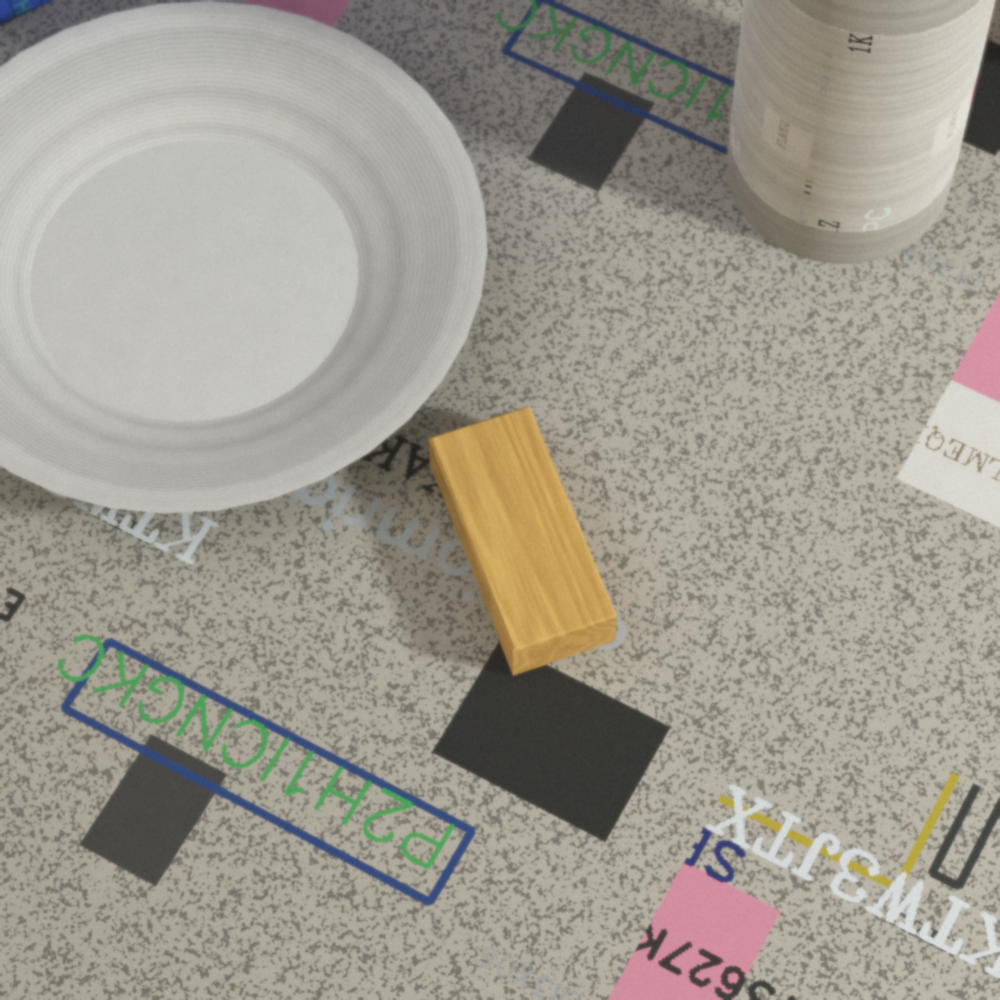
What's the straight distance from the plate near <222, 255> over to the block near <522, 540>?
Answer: I'd say 0.113 metres.
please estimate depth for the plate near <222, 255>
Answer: Estimated at 0.718 metres.
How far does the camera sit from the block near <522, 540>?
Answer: Approximately 0.670 metres.
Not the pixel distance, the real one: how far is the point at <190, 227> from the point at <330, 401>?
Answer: Roughly 0.065 metres.
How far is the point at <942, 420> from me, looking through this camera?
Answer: Roughly 0.700 metres from the viewpoint.
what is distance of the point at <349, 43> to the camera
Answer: 0.729 metres.
